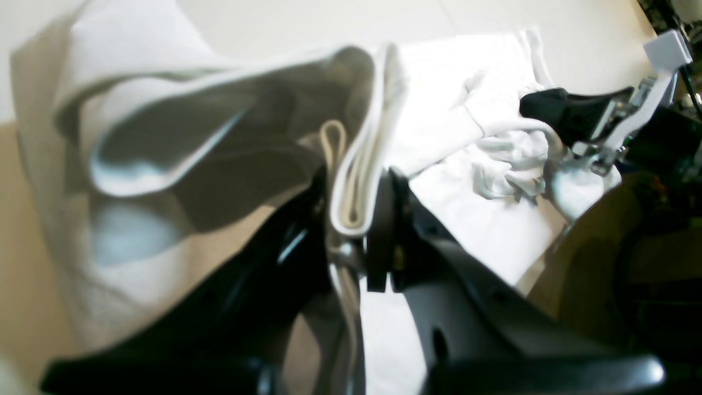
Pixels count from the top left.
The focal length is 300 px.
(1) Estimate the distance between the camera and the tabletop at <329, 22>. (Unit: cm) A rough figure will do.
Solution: 25 cm
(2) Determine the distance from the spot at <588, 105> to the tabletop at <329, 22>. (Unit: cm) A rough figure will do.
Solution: 25 cm
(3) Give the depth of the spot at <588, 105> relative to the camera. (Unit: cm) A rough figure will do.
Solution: 28 cm
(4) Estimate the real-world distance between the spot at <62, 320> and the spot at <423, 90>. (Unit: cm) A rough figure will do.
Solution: 28 cm
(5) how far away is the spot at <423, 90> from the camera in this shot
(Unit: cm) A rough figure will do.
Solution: 27 cm
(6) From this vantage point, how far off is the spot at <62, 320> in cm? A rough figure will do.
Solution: 13 cm
